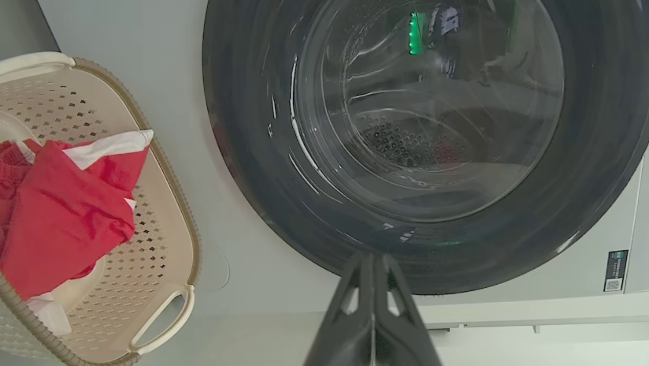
Operator: Any idea how far the surface at (566,110) is from the surface at (310,175), in m?
Robot: 0.283 metres.
Operator: What's the 3D distance the surface at (157,249) to the surface at (286,196), in m?
Robot: 0.166 metres.
Operator: Please estimate how far the surface at (133,73) lies from the surface at (118,344). [m]
Robot: 0.296 metres.
Operator: From where this photo was taken, how far away is the surface at (286,196), in m?
Robot: 0.454 metres.
